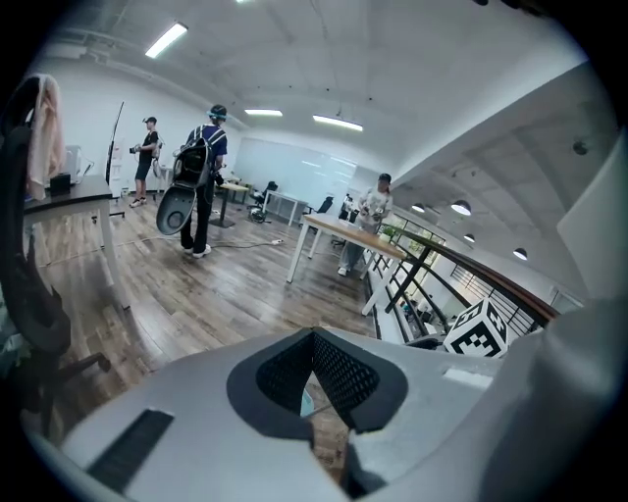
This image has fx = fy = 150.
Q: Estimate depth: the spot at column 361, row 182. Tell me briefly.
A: The distance between the lens and the spot at column 361, row 182 is 14.0 feet.
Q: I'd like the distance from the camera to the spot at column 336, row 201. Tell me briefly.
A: The distance from the camera to the spot at column 336, row 201 is 14.8 feet.
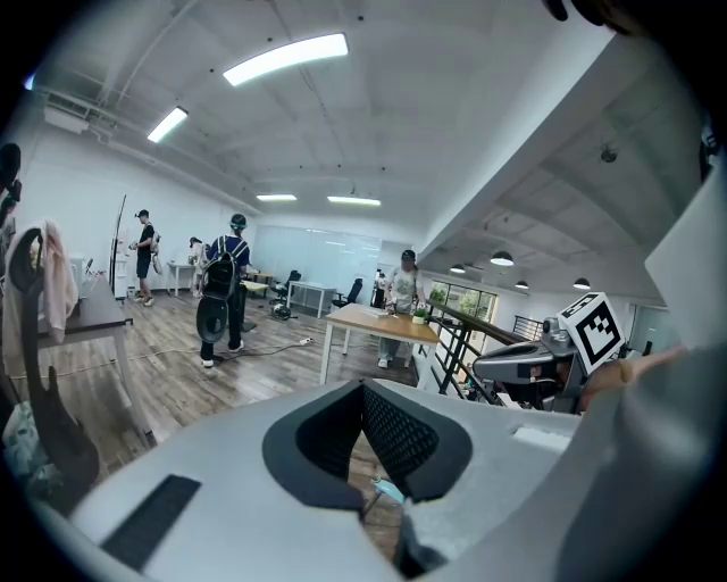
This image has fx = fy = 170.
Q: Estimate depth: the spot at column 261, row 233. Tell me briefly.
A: The distance between the lens and the spot at column 261, row 233 is 17.3 feet.
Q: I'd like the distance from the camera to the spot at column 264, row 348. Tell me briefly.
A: The distance from the camera to the spot at column 264, row 348 is 6.8 feet.
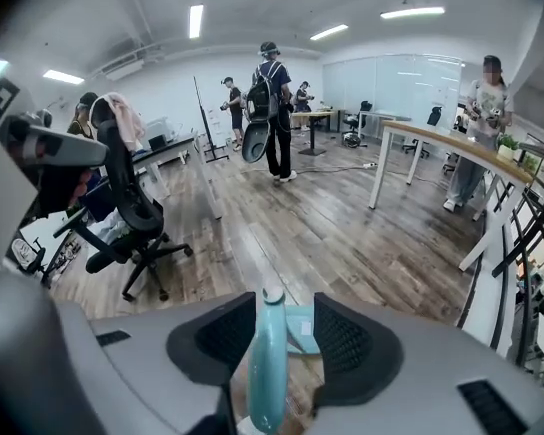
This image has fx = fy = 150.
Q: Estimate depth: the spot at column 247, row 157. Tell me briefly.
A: The distance between the lens and the spot at column 247, row 157 is 5.1 feet.
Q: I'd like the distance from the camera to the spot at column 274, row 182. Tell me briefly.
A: The distance from the camera to the spot at column 274, row 182 is 6.3 feet.
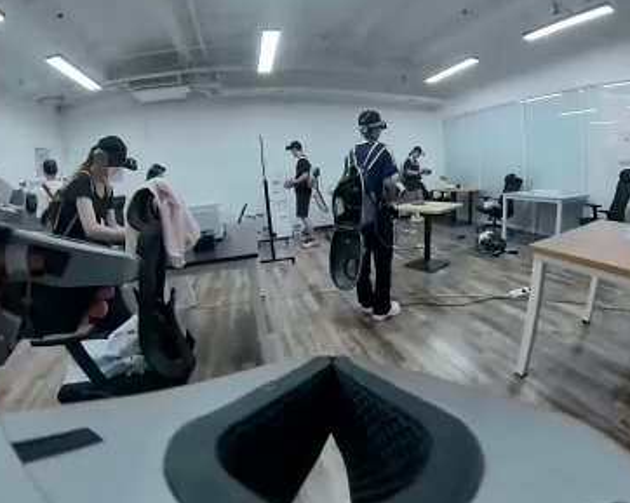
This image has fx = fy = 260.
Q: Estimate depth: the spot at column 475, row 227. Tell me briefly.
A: The distance between the lens and the spot at column 475, row 227 is 14.8 feet.
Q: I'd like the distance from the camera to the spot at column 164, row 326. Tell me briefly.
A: The distance from the camera to the spot at column 164, row 326 is 3.4 feet.
